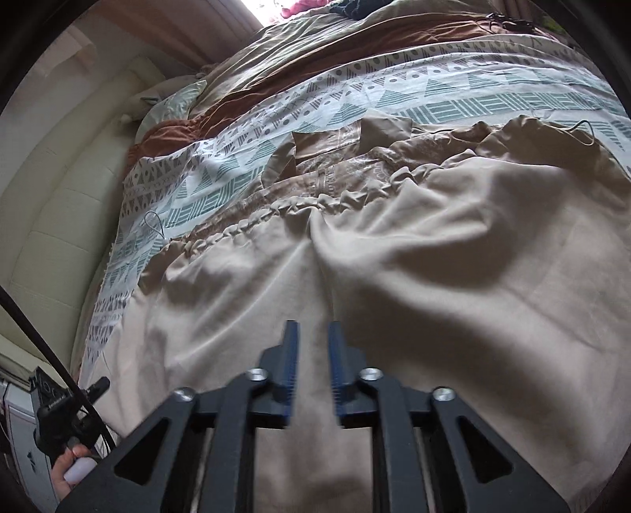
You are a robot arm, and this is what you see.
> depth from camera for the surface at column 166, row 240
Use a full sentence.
The distance from the camera to the surface at column 166, row 240 is 19.7 inches.
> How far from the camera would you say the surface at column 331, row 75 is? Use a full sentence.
Along the camera's viewing axis, the surface at column 331, row 75 is 19.3 inches out.
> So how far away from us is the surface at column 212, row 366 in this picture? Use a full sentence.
The depth at the surface at column 212, row 366 is 8.0 inches.
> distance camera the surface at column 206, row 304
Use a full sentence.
From the lens, the surface at column 206, row 304 is about 10.4 inches away.
